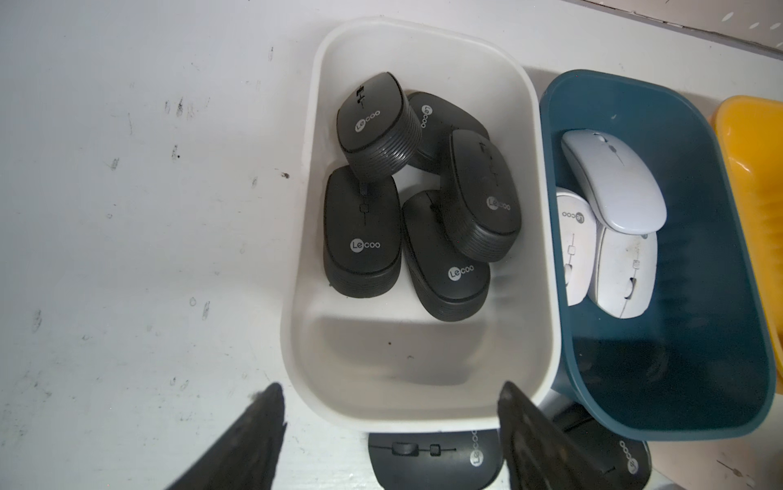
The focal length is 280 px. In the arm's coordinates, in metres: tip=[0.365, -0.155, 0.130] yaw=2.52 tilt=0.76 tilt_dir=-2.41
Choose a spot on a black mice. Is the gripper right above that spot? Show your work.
Black mice: pixel (479, 206)
Where the gripper would land: (358, 355)
Offset right in the image ≈ 0.072 m
Offset up in the image ≈ 0.091 m
Image right, in the arm's axes = (cos(yaw), sin(yaw)) = (cos(2.52), sin(2.52)) = (-0.813, 0.582)
Image up, in the arm's axes = (-sin(yaw), cos(yaw)) = (-0.582, -0.813)
Move = offset right * image right + offset up * image up = 0.072 * (-0.813, 0.582) + 0.091 * (-0.582, -0.813) = (-0.111, -0.032) m
Goal = tip + move = (0.365, -0.155) + (-0.111, -0.032) = (0.254, -0.187) m
Length of the move = sqrt((-0.111)^2 + (-0.032)^2) = 0.116 m
Lined up (within 0.02 m)? 0.116 >= 0.02, so no
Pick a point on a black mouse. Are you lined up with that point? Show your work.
Black mouse: pixel (363, 235)
Where the gripper would land: (358, 355)
Offset right in the image ≈ -0.002 m
Offset up in the image ≈ 0.077 m
Image right, in the arm's axes = (cos(yaw), sin(yaw)) = (cos(2.52), sin(2.52)) = (-0.813, 0.582)
Image up, in the arm's axes = (-sin(yaw), cos(yaw)) = (-0.582, -0.813)
Move = offset right * image right + offset up * image up = -0.002 * (-0.813, 0.582) + 0.077 * (-0.582, -0.813) = (-0.043, -0.064) m
Goal = tip + move = (0.365, -0.155) + (-0.043, -0.064) = (0.322, -0.219) m
Length of the move = sqrt((-0.043)^2 + (-0.064)^2) = 0.077 m
Lined up (within 0.02 m)? 0.077 >= 0.02, so no
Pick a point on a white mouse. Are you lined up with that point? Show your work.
White mouse: pixel (616, 179)
Where the gripper would land: (358, 355)
Offset right in the image ≈ 0.203 m
Offset up in the image ≈ 0.127 m
Image right, in the arm's axes = (cos(yaw), sin(yaw)) = (cos(2.52), sin(2.52)) = (-0.813, 0.582)
Image up, in the arm's axes = (-sin(yaw), cos(yaw)) = (-0.582, -0.813)
Move = offset right * image right + offset up * image up = 0.203 * (-0.813, 0.582) + 0.127 * (-0.582, -0.813) = (-0.239, 0.015) m
Goal = tip + move = (0.365, -0.155) + (-0.239, 0.015) = (0.126, -0.140) m
Length of the move = sqrt((-0.239)^2 + 0.015^2) = 0.239 m
Lined up (within 0.02 m)? 0.239 >= 0.02, so no
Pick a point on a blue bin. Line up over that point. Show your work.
Blue bin: pixel (670, 373)
Where the gripper would land: (358, 355)
Offset right in the image ≈ 0.261 m
Offset up in the image ≈ -0.018 m
Image right, in the arm's axes = (cos(yaw), sin(yaw)) = (cos(2.52), sin(2.52)) = (-0.813, 0.582)
Image up, in the arm's axes = (-sin(yaw), cos(yaw)) = (-0.582, -0.813)
Move = offset right * image right + offset up * image up = 0.261 * (-0.813, 0.582) + (-0.018) * (-0.582, -0.813) = (-0.202, 0.167) m
Goal = tip + move = (0.365, -0.155) + (-0.202, 0.167) = (0.163, 0.012) m
Length of the move = sqrt((-0.202)^2 + 0.167^2) = 0.262 m
Lined up before the move (within 0.02 m)? 0.262 >= 0.02, so no
